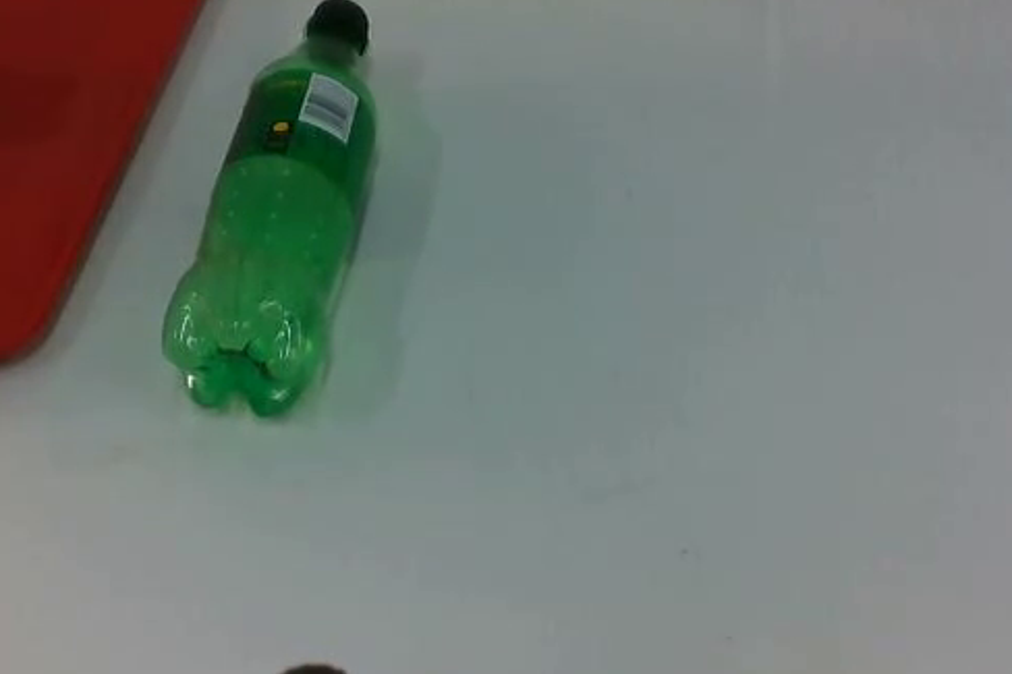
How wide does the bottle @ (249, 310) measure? 2.4 inches
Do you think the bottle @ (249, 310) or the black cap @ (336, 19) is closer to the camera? the bottle
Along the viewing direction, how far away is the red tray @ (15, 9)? 27.6 inches
